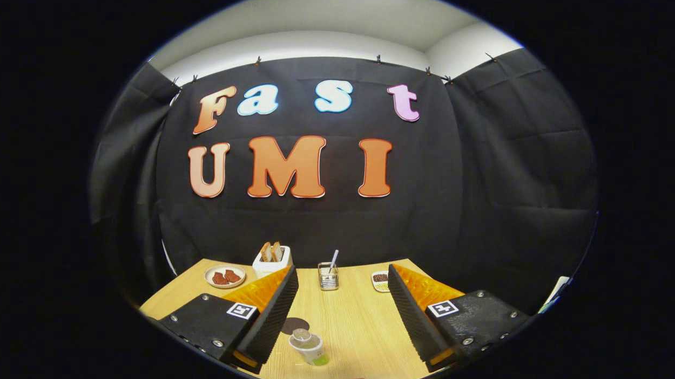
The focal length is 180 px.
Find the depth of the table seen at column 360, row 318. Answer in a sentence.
The distance from the camera to the table seen at column 360, row 318 is 36.4cm.

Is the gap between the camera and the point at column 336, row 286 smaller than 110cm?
yes

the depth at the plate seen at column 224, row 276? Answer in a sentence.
The distance between the lens and the plate seen at column 224, row 276 is 52.6cm.

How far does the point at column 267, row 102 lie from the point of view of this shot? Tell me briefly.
The depth of the point at column 267, row 102 is 71.3cm.

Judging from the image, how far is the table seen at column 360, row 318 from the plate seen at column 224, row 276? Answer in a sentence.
The segment joining the table seen at column 360, row 318 and the plate seen at column 224, row 276 has a length of 54.9cm.

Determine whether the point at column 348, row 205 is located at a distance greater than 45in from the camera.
no

